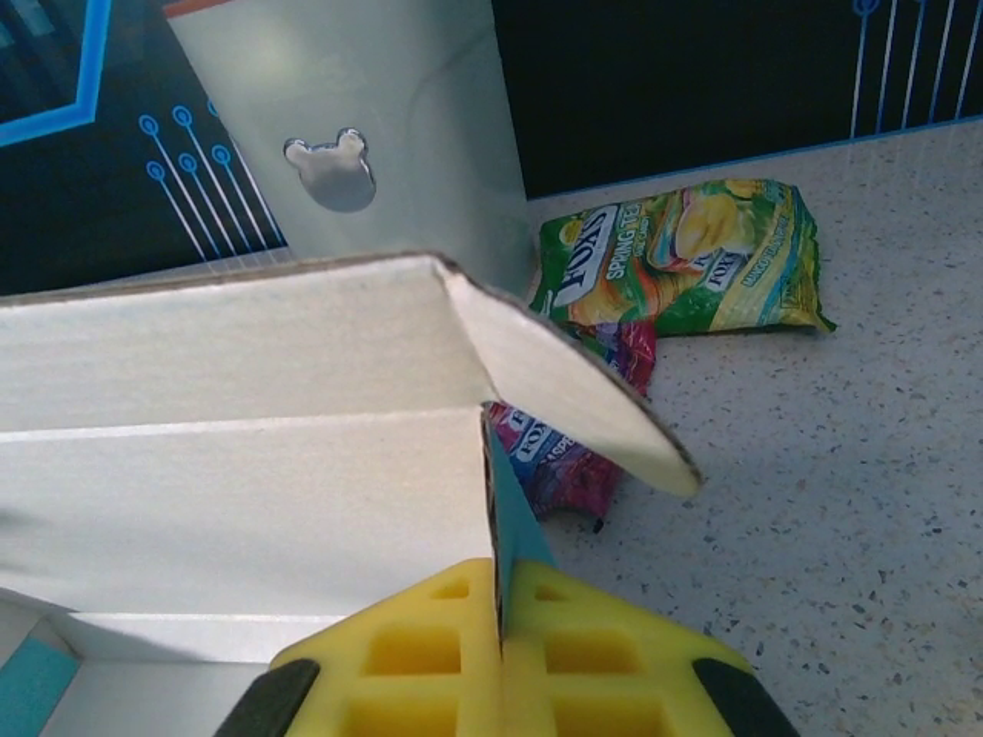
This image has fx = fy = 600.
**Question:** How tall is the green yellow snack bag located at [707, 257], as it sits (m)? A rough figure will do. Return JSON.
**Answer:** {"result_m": 0.04}

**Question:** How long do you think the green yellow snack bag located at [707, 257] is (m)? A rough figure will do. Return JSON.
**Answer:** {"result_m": 0.16}

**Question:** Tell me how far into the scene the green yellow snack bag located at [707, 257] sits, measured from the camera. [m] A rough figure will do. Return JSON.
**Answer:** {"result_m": 0.31}

